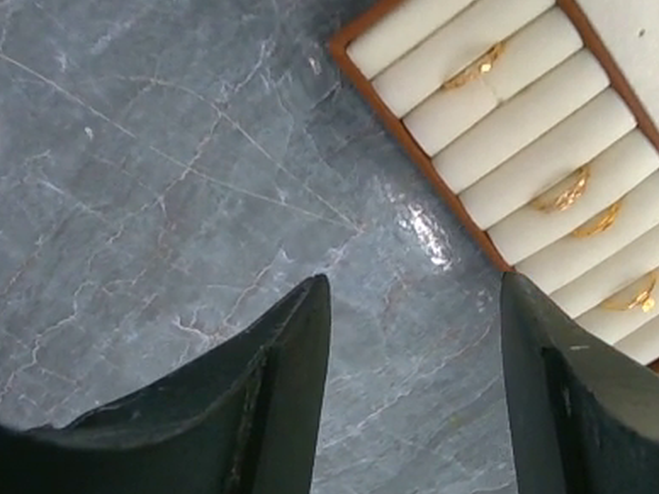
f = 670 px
nearest pick (the point at (343, 277), the point at (535, 87)): point at (535, 87)
nearest pick (the point at (343, 432), the point at (376, 250)): point at (376, 250)
direct distance the point at (343, 432)–the point at (535, 87) (cm): 15
Distance (the point at (118, 369), the point at (343, 277)) (cm): 9
